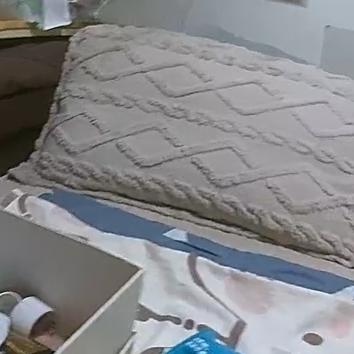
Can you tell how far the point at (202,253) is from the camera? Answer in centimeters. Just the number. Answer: 58.8
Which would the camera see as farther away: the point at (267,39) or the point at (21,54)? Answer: point at (267,39)
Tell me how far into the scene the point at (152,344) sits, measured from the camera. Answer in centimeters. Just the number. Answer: 40.8
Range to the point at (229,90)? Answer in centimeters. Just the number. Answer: 77.3
